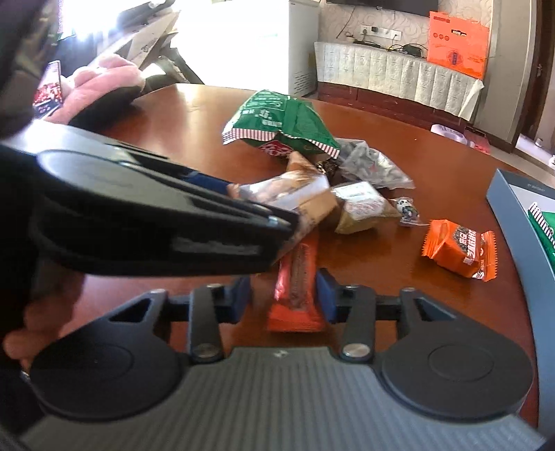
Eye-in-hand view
less depth (the spot at column 220, row 92 vs the red bar at pixel column 297, row 288) ... red bar at pixel column 297, row 288
the spot at column 402, row 284 compared to the spot at column 475, row 151, nearer ... spot at column 402, row 284
camera depth of the spot at column 407, row 100 (inches) ... 60.4
Distance (the spot at column 212, row 20, the red bar at pixel column 297, row 288) (inches) ... 93.0
further back: the spot at column 433, row 49 or the spot at column 212, row 20 ... spot at column 212, row 20
distance camera to the spot at column 322, row 233 (inches) ... 7.9
